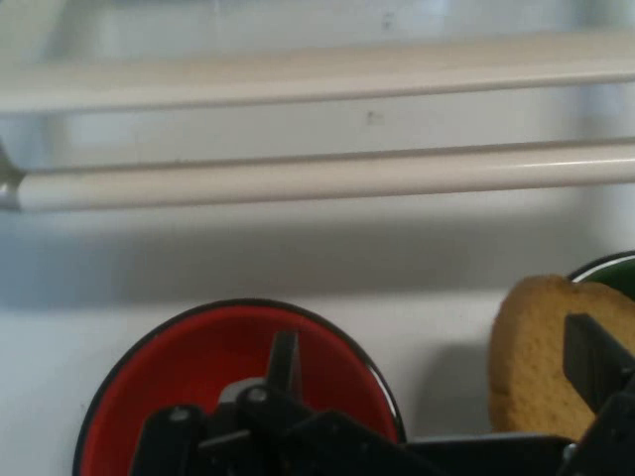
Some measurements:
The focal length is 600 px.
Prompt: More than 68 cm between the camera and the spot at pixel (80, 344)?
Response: no

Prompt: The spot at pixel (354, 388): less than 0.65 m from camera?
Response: yes

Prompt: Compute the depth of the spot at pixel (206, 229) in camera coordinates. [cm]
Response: 37.8 cm

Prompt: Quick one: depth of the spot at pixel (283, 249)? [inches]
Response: 14.7 in

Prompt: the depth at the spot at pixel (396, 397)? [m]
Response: 0.345 m

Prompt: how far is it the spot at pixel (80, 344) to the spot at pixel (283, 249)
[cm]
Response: 13.3 cm

